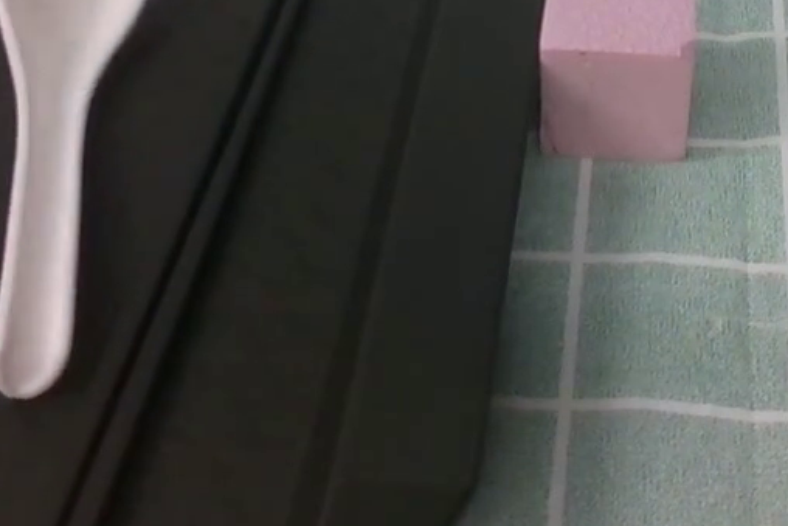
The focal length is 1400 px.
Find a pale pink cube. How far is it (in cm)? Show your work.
Pixel: (622, 3)
Edge pixels: (541, 56), (693, 63)
Size in pixels = sqrt((693 - 541)**2 + (63 - 56)**2) = 152 px
Real size ~ 3.3 cm
Distance = focal length * real size / size in pixels = 1400 * 3.3 / 152 = 30.4 cm
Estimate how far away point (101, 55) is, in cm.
34.0
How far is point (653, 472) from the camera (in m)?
0.260
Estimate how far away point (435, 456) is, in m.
0.236
